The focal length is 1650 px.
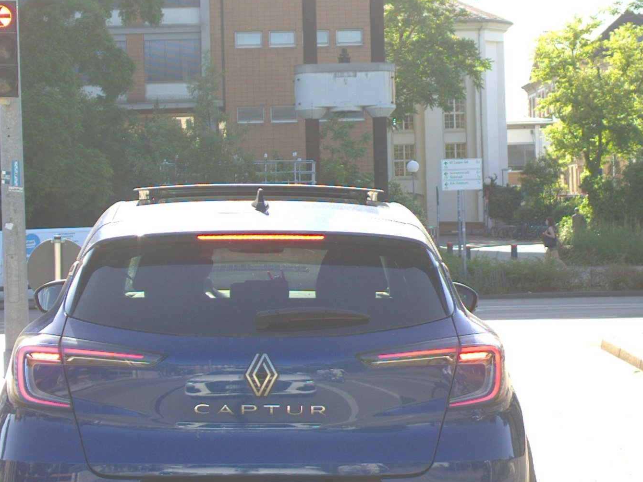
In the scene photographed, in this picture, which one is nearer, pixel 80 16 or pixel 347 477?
pixel 347 477

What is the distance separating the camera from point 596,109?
76.0 meters

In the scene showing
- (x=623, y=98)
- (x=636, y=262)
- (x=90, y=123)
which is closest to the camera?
(x=636, y=262)

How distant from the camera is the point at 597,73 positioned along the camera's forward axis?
7533cm

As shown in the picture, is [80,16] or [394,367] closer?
[394,367]

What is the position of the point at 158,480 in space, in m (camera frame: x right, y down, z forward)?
(-0.48, 0.70, 4.83)

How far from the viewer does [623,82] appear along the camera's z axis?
75.5m

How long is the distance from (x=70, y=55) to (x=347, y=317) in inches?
1952

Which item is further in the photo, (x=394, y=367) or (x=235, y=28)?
(x=235, y=28)

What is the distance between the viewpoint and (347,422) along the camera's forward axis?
191 inches

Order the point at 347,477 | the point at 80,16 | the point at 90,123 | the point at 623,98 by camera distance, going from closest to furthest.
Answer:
the point at 347,477
the point at 90,123
the point at 80,16
the point at 623,98

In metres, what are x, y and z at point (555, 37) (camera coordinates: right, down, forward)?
(11.14, -9.63, 78.31)

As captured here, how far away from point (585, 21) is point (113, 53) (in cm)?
2906

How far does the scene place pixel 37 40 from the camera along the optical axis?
204 feet

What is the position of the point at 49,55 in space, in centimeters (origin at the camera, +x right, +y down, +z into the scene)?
(-887, -601, 5357)

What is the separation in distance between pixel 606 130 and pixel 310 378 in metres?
72.8

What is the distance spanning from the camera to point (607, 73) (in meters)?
79.2

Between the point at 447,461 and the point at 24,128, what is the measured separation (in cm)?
4848

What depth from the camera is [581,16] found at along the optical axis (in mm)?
79475

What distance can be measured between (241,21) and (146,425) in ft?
247

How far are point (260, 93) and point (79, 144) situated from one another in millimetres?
25190

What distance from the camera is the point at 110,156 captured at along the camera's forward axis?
180ft

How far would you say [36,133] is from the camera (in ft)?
172
